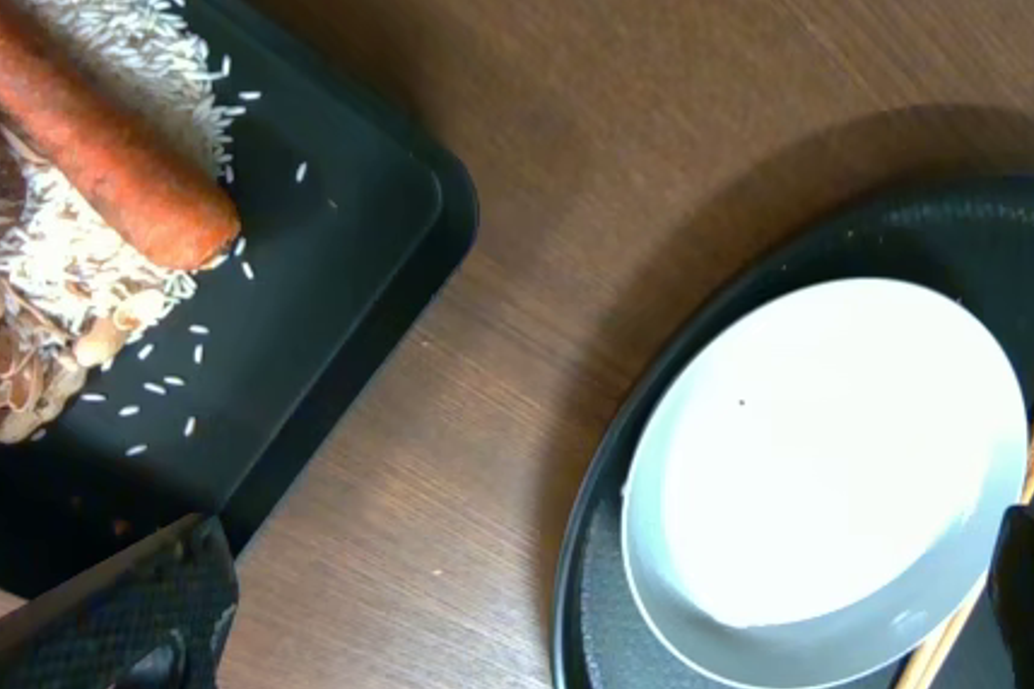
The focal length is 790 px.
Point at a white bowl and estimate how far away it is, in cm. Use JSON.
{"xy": [827, 468], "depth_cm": 34.3}
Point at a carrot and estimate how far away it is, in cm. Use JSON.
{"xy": [153, 193], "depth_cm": 22.6}
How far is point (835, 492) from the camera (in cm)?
34.7
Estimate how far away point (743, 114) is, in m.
0.304
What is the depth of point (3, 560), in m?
0.241
